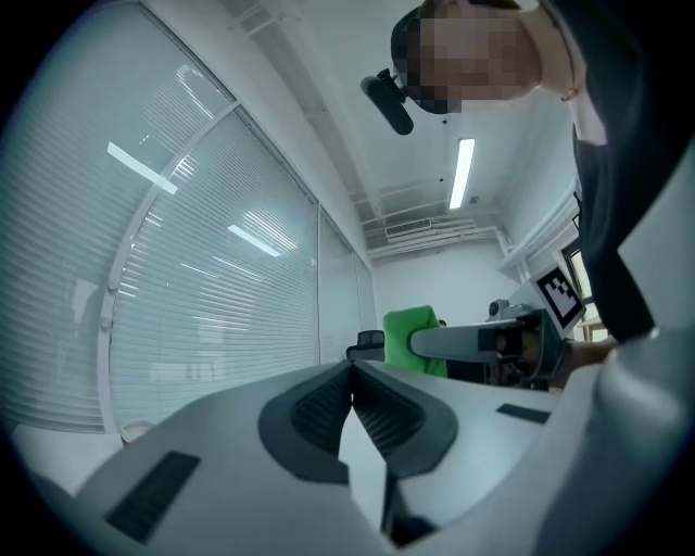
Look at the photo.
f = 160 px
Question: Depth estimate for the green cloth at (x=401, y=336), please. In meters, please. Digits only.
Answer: 0.15

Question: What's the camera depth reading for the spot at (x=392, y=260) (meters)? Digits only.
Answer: 3.23

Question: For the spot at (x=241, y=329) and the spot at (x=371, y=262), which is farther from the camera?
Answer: spot at (x=371, y=262)

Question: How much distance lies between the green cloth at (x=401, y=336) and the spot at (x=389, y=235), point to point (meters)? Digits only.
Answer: 3.01

